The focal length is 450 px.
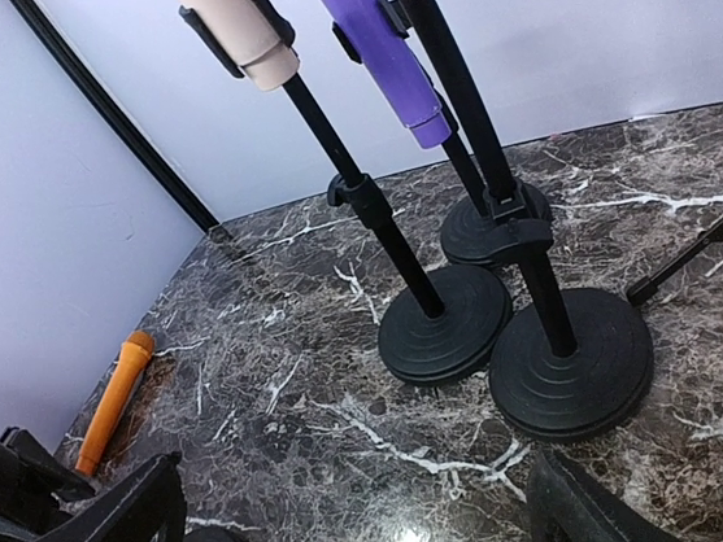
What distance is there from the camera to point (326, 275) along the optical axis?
51.3cm

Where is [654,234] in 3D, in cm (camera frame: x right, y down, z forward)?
(22.8, -2.7, 29.3)

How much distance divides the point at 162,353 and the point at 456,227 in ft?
1.531

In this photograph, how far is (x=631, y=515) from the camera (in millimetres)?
63

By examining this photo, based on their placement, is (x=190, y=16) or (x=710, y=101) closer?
(x=190, y=16)

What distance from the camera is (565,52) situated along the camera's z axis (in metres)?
0.400

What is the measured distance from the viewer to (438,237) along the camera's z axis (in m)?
0.446

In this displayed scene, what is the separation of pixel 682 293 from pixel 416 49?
388mm

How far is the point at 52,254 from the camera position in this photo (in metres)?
0.683

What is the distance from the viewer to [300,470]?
32.9cm

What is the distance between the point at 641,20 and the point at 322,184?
528mm

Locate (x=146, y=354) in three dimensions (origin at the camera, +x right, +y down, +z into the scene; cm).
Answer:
(-31.8, 12.6, 59.9)

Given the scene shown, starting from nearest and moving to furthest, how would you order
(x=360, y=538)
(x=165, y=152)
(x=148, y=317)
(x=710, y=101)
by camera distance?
1. (x=360, y=538)
2. (x=710, y=101)
3. (x=148, y=317)
4. (x=165, y=152)

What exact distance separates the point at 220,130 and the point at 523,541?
72.0cm

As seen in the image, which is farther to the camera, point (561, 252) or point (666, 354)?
point (561, 252)

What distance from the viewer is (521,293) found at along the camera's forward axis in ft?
1.101

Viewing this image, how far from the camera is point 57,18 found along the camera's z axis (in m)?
0.631

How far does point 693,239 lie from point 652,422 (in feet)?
0.486

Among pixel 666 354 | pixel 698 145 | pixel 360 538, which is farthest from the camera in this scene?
pixel 698 145

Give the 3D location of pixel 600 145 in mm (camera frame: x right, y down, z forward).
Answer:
(246, -127, 399)

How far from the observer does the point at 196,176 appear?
84.8 centimetres

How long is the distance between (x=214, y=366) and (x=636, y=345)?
0.446m

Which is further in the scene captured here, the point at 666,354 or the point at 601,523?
the point at 666,354
